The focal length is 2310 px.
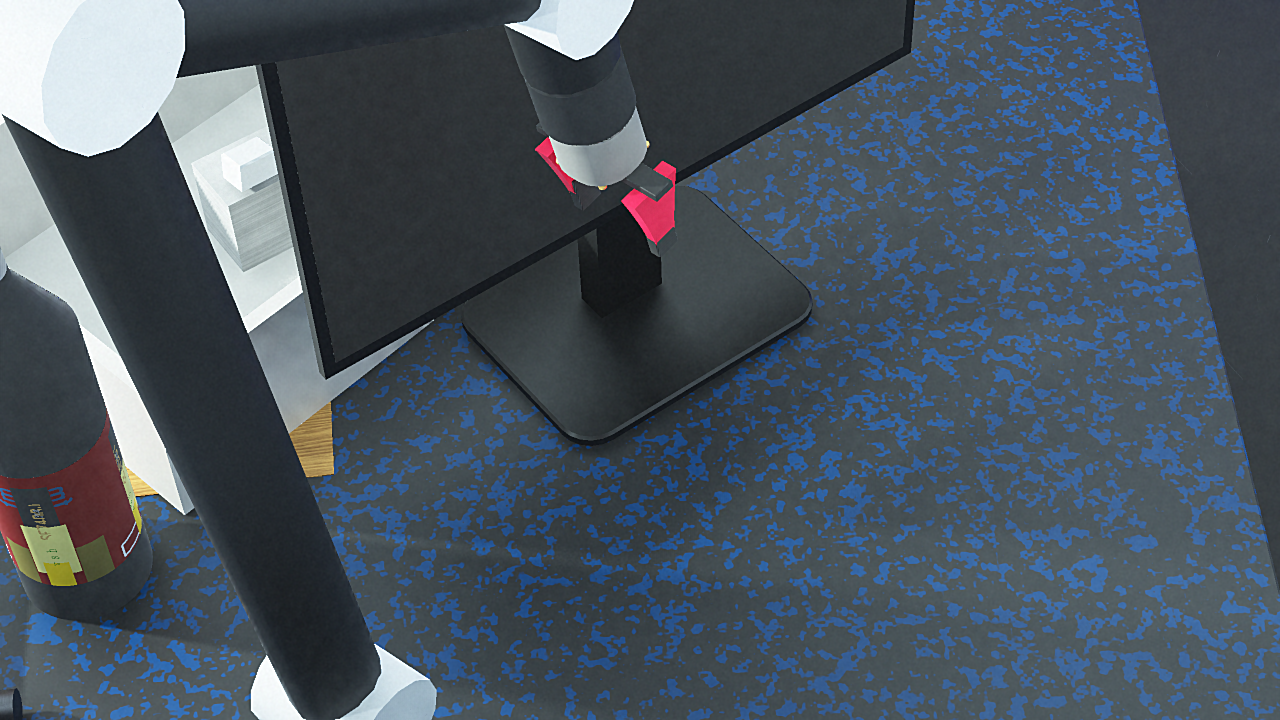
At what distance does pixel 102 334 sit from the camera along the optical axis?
1695 millimetres

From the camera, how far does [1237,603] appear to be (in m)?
1.519

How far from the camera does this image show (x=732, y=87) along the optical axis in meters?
1.591

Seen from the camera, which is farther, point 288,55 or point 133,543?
point 133,543

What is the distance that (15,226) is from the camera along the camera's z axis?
173.9 cm

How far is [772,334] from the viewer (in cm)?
166.9

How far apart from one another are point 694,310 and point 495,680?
33.6 centimetres

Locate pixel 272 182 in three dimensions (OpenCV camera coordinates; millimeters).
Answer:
(-269, -130, 1691)

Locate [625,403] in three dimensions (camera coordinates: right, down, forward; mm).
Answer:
(-10, 31, 1631)

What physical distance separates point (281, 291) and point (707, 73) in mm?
323

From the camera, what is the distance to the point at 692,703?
1481mm

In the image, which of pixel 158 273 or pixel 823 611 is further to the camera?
pixel 823 611

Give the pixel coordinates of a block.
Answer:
(249, 164)

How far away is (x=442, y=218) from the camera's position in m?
1.484

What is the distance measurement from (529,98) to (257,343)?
25.7 cm

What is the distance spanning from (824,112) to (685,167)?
252 millimetres

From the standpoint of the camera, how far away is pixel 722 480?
1597 millimetres

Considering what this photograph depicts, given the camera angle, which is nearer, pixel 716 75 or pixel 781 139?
pixel 716 75
